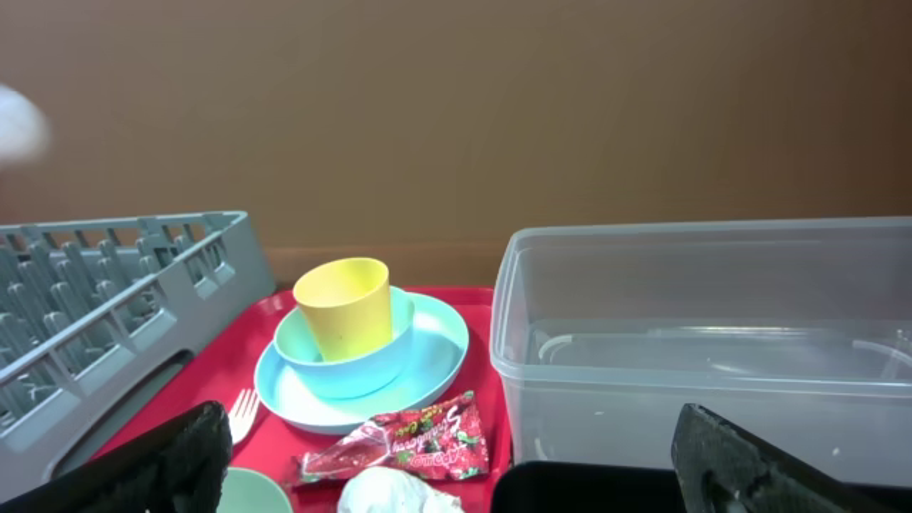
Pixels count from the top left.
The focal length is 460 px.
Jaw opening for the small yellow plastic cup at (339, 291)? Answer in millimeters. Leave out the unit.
65
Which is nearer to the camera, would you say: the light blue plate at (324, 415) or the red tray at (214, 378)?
light blue plate
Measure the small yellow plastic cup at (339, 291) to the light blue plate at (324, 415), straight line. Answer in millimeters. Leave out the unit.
95
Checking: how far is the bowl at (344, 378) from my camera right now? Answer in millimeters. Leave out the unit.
345
